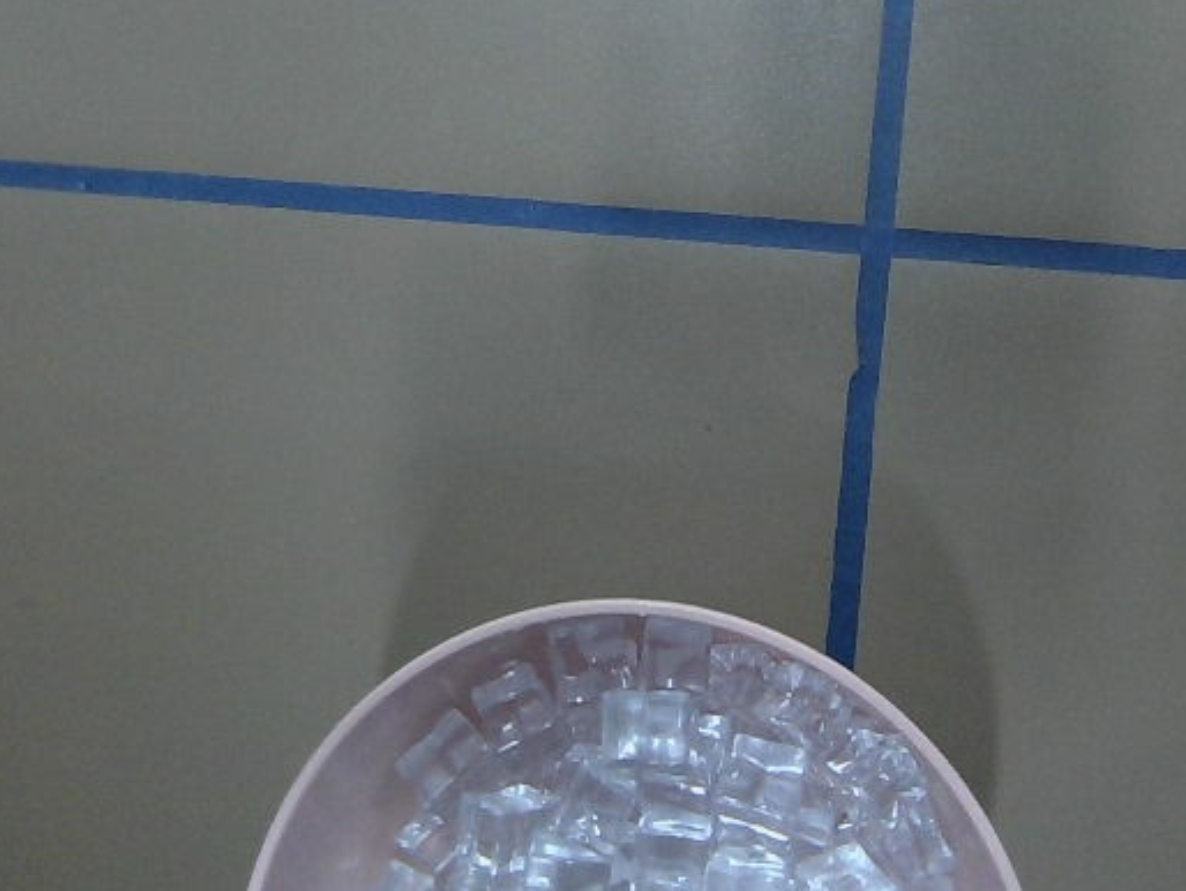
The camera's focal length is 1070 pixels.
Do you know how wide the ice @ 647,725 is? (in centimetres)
2.4 cm
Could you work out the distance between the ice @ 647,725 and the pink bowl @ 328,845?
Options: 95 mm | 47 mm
95 mm
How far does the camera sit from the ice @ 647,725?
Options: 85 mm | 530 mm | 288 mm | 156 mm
288 mm
